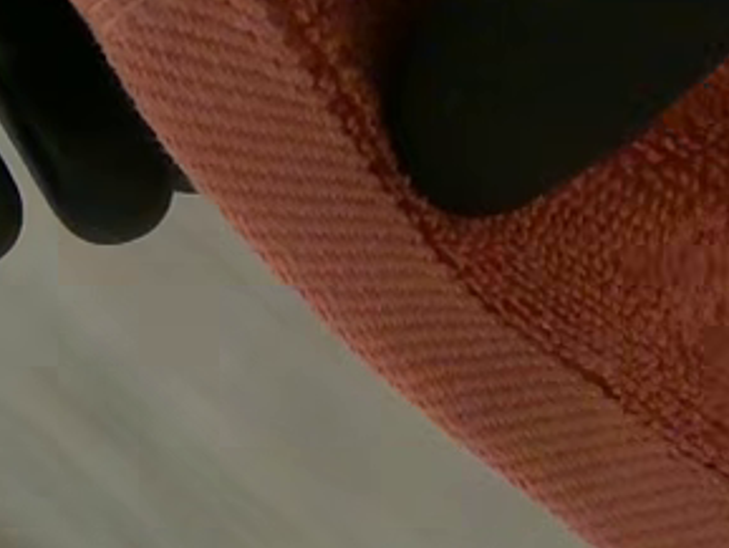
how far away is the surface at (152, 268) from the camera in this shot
roughly 550 mm

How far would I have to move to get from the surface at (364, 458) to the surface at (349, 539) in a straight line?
roughly 45 mm

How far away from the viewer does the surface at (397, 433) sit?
roughly 550 mm

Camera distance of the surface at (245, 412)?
roughly 550 mm

